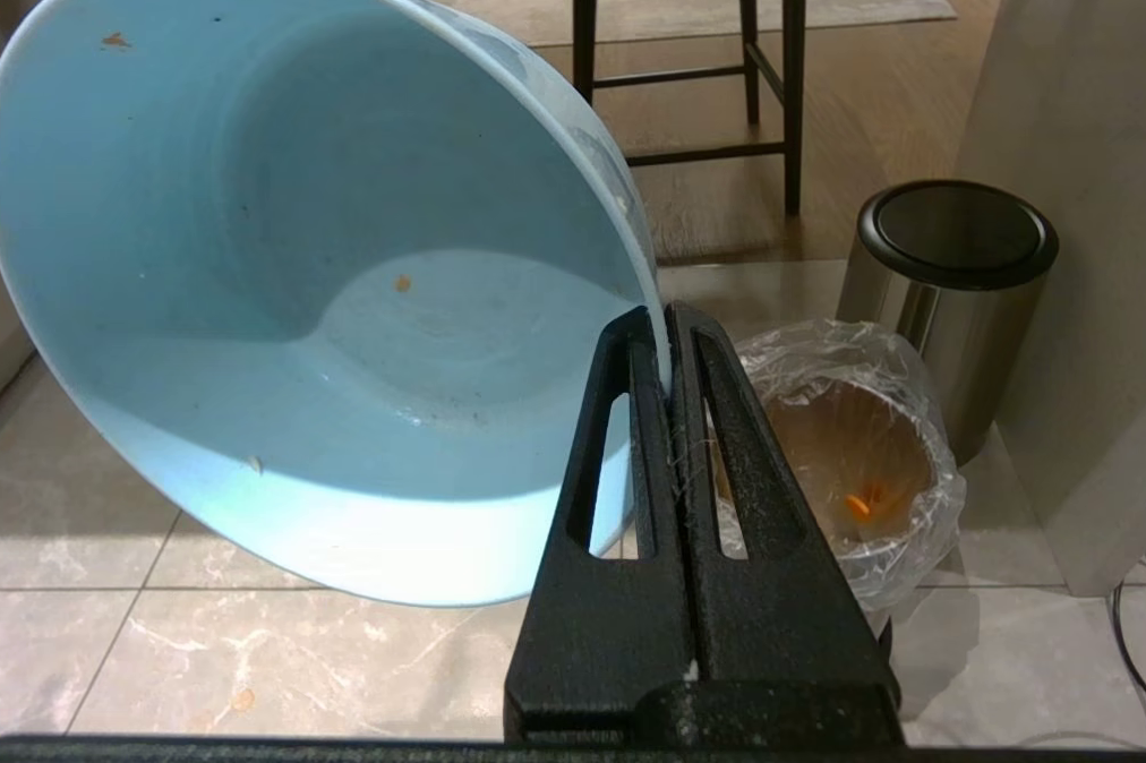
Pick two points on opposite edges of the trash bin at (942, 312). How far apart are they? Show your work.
Actual size ≈ 20.1 cm
Opposite edges: (845, 275), (1019, 343)
Apparent size = √((1019 - 845)² + (343 - 275)²) = 187 px
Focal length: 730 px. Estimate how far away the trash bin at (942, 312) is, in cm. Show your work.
Distance = focal length · actual size / apparent size = 730 · 20.1 / 187 = 78.5 cm
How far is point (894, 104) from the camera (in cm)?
170.5
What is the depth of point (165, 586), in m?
0.91
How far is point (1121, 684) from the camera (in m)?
0.74
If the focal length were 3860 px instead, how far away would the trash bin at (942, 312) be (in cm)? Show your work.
Distance = focal length · actual size / apparent size = 3860 · 20.1 / 187 = 414.9 cm
